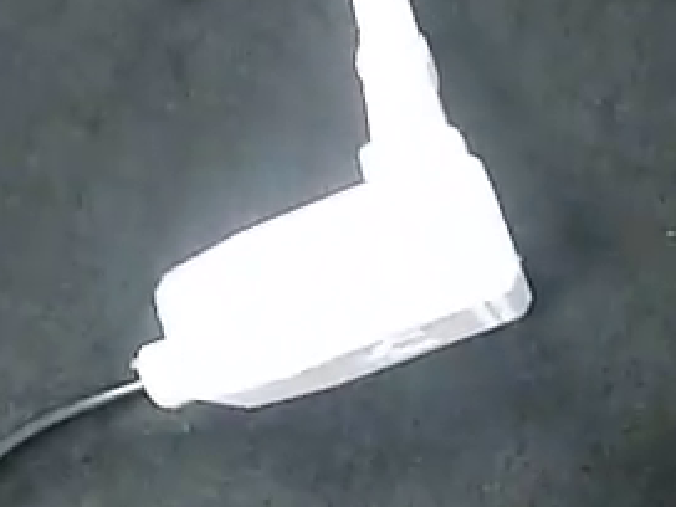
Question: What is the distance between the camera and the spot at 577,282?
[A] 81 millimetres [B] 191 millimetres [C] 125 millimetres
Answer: [B] 191 millimetres

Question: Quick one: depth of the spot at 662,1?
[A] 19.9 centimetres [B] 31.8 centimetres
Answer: [A] 19.9 centimetres

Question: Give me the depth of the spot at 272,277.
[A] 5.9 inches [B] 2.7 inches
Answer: [A] 5.9 inches

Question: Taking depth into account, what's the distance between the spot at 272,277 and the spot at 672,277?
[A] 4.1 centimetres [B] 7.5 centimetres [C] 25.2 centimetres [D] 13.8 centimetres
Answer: [B] 7.5 centimetres

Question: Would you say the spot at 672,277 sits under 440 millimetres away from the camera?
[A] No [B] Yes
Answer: [B] Yes

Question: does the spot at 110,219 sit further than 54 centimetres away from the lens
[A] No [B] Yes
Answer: [A] No

